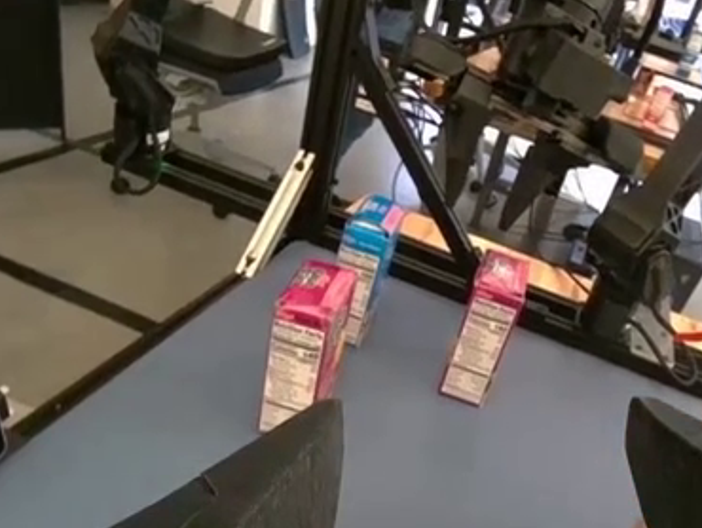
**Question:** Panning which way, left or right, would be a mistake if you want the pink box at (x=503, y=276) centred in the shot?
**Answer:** left

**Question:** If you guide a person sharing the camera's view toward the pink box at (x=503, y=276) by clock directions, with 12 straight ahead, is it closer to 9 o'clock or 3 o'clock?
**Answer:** 3 o'clock

